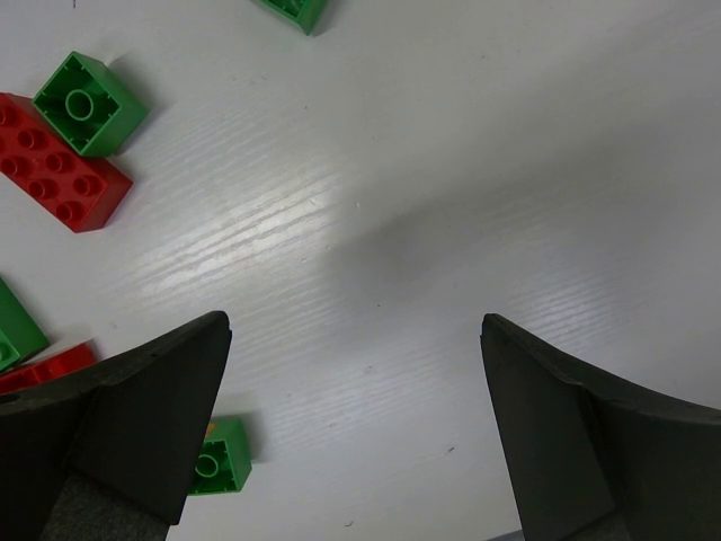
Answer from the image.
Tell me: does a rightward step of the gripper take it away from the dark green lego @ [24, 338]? Yes.
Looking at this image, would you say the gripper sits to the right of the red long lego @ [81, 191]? Yes.
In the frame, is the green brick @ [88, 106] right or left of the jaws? left
